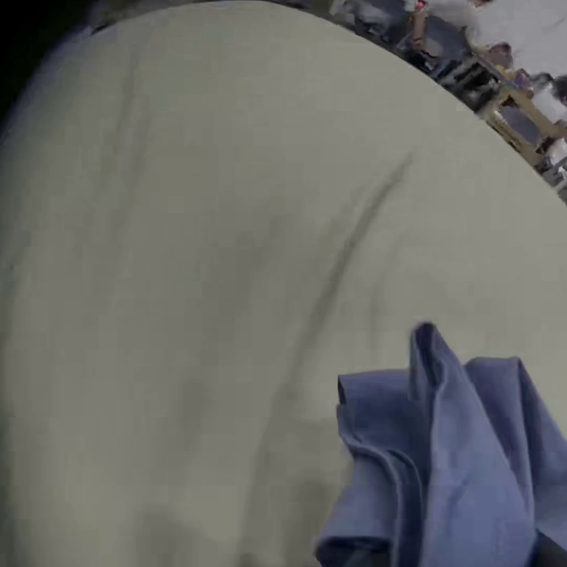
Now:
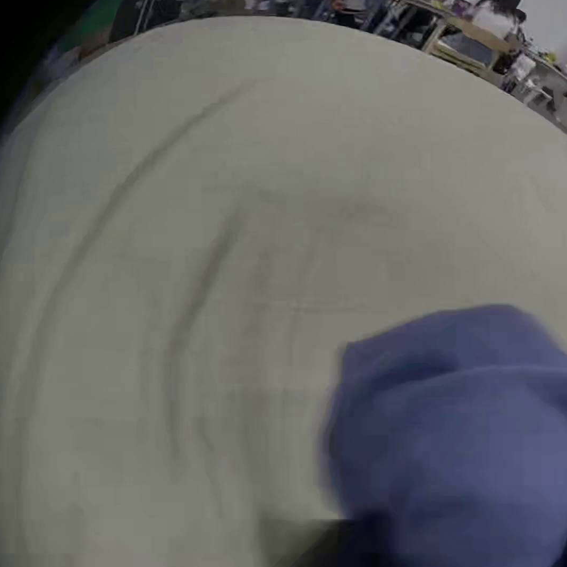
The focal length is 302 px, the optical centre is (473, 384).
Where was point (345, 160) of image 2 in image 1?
[516, 306]
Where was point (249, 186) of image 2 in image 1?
[473, 320]
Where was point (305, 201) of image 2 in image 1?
[508, 348]
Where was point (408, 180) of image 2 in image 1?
[548, 333]
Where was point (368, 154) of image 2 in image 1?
[524, 301]
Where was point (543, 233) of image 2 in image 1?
out of view
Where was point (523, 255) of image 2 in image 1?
out of view
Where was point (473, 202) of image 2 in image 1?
out of view
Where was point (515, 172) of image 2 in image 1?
out of view
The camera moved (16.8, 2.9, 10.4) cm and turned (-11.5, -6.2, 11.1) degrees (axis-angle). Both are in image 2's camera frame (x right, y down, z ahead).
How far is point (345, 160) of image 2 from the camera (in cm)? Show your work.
Match in image 1: (516, 306)
Lens distortion: too large to triangulate
Depth by eye ≈ 19.7 cm
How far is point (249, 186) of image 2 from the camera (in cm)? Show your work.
Match in image 1: (473, 320)
Lens distortion: too large to triangulate
Depth by eye ≈ 14.2 cm
